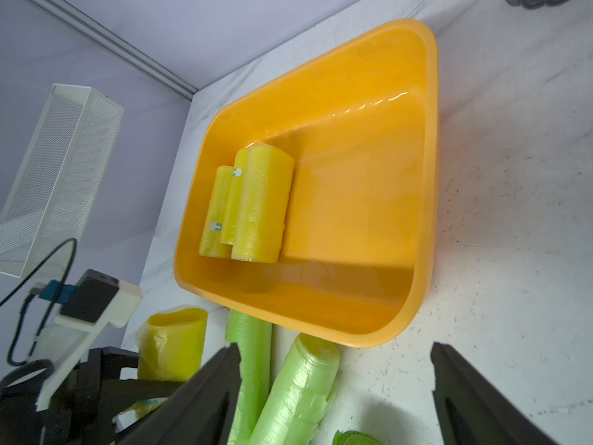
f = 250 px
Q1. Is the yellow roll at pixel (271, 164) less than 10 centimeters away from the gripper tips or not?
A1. no

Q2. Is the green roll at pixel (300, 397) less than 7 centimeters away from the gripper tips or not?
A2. no

